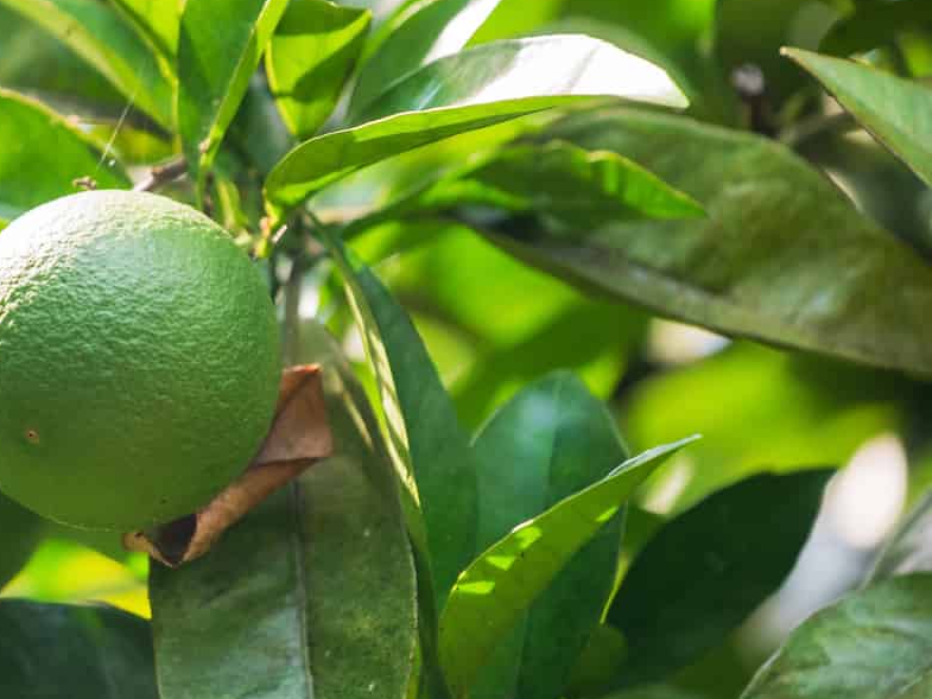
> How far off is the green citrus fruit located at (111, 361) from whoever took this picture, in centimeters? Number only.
37.5
